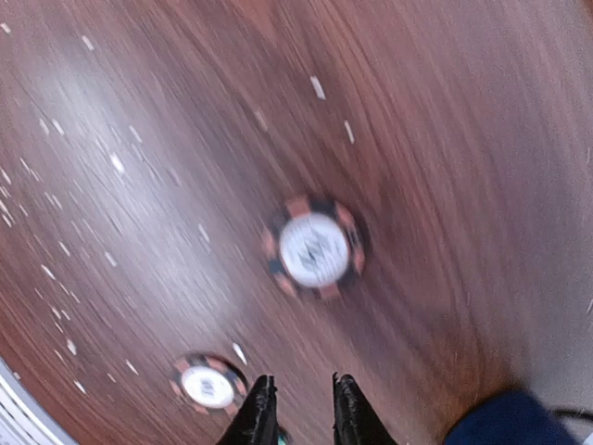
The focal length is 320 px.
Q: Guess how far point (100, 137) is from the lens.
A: 11.5 cm
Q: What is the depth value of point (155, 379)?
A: 14.3 cm
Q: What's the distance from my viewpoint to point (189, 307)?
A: 13.4 cm
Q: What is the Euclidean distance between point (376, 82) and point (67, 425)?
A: 29.6 cm
